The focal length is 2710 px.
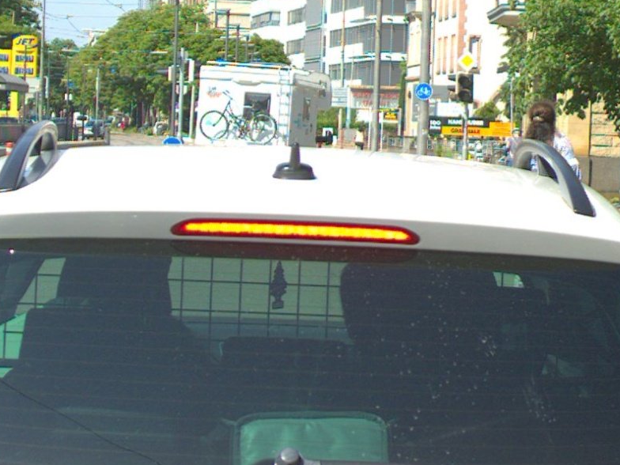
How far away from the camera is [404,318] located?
12.9 ft

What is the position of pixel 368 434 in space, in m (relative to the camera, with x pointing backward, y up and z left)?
(-3.72, -0.27, -0.08)

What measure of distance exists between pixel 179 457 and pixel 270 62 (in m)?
60.5

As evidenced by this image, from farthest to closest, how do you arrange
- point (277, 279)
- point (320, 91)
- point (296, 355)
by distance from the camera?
point (320, 91), point (277, 279), point (296, 355)

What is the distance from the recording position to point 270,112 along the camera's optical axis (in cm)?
6319

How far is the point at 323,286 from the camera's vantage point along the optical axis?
151 inches

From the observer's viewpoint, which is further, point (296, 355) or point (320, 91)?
point (320, 91)

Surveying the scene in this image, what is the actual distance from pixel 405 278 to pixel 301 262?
15 centimetres

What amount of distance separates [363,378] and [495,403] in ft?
0.76

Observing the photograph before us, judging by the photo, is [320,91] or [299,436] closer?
[299,436]

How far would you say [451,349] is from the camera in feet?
12.4

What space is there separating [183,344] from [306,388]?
0.19 meters

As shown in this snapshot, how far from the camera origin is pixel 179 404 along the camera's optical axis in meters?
3.65

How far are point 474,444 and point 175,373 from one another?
434 millimetres

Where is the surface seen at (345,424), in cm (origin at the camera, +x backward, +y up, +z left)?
(-375, -26, -5)

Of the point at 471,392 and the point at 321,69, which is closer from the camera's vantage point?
the point at 471,392

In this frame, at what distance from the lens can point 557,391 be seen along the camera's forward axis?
380cm

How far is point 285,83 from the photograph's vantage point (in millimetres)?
62882

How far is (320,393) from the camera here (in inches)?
153

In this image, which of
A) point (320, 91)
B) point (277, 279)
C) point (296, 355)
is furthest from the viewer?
point (320, 91)

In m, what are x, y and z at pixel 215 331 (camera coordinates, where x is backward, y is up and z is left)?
(-3.88, -0.14, 0.13)

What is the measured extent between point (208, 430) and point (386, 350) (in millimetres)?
275

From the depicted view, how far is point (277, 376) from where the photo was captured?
3.67 m
